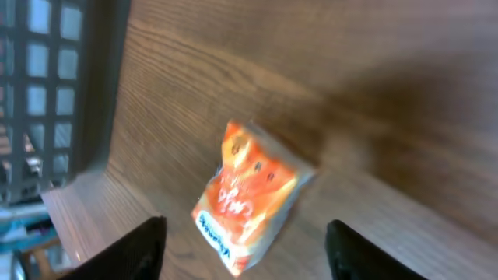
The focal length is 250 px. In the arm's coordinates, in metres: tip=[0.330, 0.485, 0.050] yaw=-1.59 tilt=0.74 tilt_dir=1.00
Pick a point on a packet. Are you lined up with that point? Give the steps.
Packet: at (249, 195)
Going straight down, the gripper lands at: (313, 195)
Gap right in the image ≈ -0.022 m
Gap up in the image ≈ 0.003 m
Image right, in the arm's axes = (cos(yaw), sin(yaw)) = (cos(-1.59), sin(-1.59)) = (-0.019, -1.000)
Image up, in the arm's axes = (-sin(yaw), cos(yaw)) = (1.000, -0.019)
Move = gap right × image right + gap up × image up = -0.022 × (-0.019, -1.000) + 0.003 × (1.000, -0.019) = (0.003, 0.022) m
New position = tip + move = (0.330, 0.485) + (0.003, 0.022) = (0.333, 0.507) m
Length of the move = √(0.003² + 0.022²) = 0.022 m
Lined up (within 0.02 m)? 0.022 ≥ 0.02, so no
